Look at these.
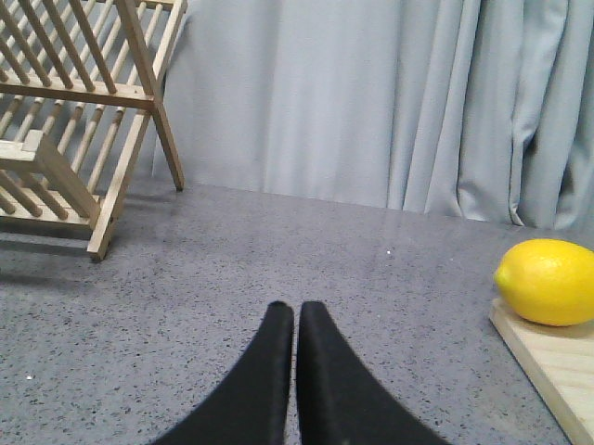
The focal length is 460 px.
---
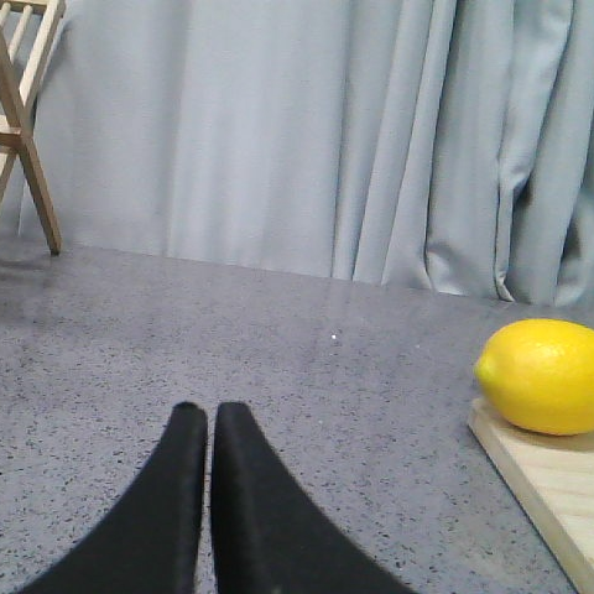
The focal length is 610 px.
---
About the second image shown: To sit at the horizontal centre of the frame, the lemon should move left.
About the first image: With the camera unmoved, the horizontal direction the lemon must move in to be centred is left.
